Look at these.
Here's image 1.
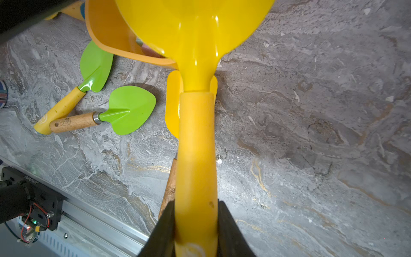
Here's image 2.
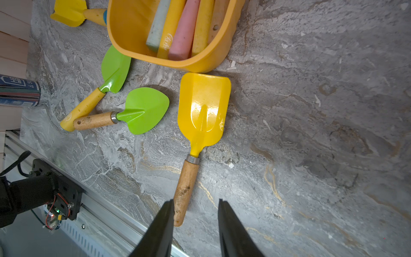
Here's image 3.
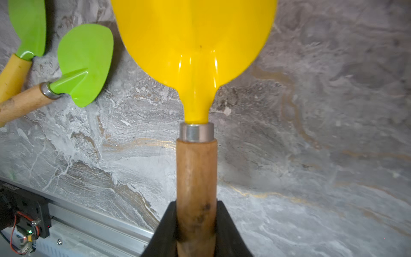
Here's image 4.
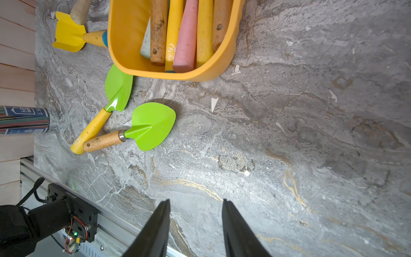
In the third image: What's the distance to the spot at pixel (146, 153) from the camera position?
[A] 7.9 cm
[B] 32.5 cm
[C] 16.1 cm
C

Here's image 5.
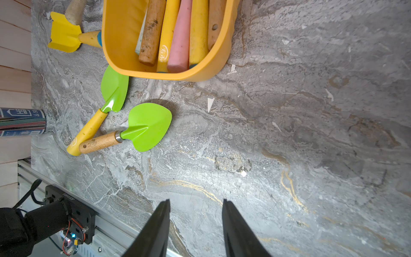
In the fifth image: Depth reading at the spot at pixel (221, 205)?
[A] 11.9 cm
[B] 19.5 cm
B

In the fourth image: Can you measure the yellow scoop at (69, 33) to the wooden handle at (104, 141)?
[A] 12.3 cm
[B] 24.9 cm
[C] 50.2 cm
B

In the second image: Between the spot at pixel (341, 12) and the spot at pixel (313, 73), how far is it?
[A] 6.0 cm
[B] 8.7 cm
A

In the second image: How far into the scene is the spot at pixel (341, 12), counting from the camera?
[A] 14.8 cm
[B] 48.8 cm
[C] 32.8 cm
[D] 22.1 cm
A

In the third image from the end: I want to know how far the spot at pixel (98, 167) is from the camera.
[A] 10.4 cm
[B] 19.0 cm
B

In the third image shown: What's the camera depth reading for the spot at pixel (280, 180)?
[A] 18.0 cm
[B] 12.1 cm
B

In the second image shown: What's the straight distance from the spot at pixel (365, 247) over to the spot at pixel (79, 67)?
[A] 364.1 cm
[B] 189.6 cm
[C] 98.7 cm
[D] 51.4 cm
D

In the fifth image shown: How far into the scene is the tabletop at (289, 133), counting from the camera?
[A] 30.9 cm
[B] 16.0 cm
B

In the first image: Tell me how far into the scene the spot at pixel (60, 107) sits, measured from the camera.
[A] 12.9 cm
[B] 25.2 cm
B

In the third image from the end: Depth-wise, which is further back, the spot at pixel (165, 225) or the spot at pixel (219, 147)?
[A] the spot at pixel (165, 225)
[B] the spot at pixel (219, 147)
B

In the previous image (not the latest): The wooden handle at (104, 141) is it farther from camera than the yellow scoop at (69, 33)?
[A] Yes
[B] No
B

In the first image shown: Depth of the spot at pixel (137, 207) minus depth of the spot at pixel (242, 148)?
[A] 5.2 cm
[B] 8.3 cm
A

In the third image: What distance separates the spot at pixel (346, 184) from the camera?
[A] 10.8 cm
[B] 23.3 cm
A

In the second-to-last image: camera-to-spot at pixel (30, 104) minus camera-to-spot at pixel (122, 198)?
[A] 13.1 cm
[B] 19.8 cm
B

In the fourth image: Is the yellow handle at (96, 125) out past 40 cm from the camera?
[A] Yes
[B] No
B

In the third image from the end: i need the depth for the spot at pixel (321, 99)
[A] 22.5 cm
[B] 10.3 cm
B

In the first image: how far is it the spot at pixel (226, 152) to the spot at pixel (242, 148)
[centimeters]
2.1 cm.

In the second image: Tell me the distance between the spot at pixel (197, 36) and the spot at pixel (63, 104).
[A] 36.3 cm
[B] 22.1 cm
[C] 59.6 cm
A

